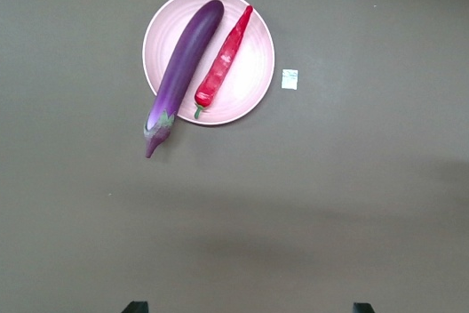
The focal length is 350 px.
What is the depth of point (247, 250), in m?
0.58
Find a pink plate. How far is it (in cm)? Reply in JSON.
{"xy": [256, 69], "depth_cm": 53.7}
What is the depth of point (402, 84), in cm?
55.3
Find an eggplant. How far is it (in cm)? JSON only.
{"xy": [182, 69], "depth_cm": 50.0}
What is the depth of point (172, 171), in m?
0.56
